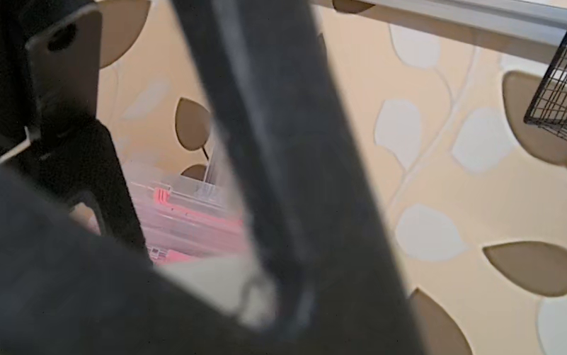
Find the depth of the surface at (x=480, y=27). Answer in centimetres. 59.2 cm.
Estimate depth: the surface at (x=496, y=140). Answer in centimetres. 57.7 cm.
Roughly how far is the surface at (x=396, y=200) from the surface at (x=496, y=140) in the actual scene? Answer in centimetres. 13.0 cm.
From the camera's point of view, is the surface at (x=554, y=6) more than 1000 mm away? No.
